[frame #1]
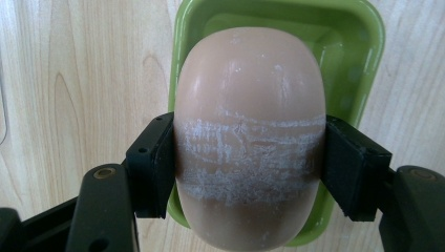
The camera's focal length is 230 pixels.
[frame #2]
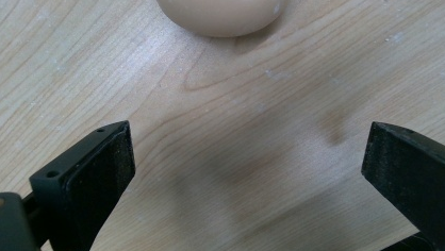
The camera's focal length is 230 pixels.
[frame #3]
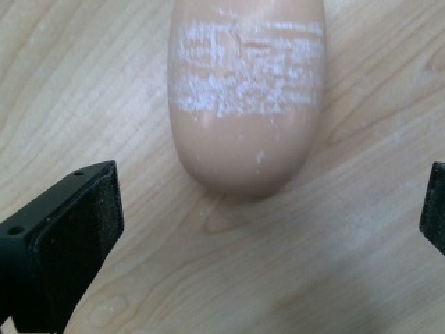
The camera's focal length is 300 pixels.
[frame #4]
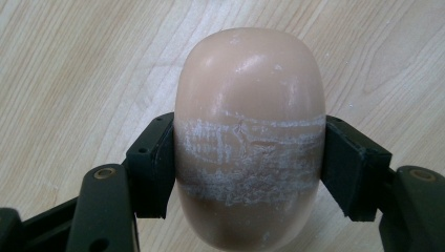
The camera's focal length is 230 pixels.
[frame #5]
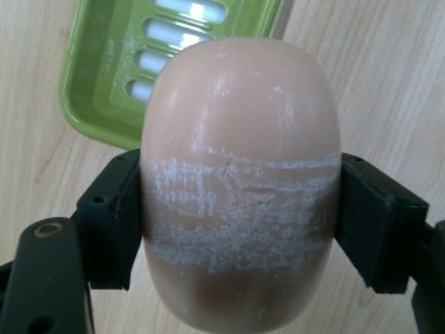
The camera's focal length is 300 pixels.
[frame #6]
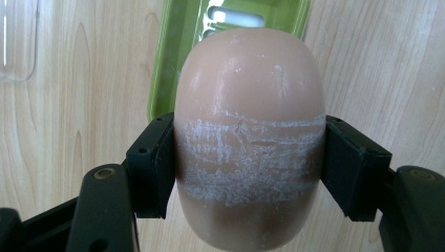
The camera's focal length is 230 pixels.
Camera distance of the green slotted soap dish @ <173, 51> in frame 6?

roughly 0.163 m

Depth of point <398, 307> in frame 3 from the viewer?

roughly 0.135 m

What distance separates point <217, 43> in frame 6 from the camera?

roughly 0.068 m

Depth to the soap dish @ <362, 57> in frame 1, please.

roughly 0.100 m

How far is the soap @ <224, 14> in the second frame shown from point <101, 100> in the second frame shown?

roughly 0.073 m

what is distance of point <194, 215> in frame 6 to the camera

roughly 0.076 m

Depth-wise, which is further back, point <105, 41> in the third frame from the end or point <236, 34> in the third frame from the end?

point <105, 41> in the third frame from the end

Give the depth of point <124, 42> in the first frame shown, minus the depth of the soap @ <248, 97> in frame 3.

0.037 m

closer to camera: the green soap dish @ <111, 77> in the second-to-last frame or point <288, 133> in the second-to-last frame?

point <288, 133> in the second-to-last frame

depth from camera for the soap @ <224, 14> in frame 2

roughly 0.078 m

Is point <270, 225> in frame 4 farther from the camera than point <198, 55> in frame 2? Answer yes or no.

no

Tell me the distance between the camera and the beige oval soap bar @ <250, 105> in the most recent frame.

roughly 0.064 m

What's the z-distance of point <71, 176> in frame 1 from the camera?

roughly 0.168 m

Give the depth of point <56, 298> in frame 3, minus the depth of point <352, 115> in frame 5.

-0.110 m

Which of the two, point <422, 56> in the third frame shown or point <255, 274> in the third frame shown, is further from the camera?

point <255, 274> in the third frame shown

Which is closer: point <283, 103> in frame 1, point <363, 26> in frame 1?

point <283, 103> in frame 1

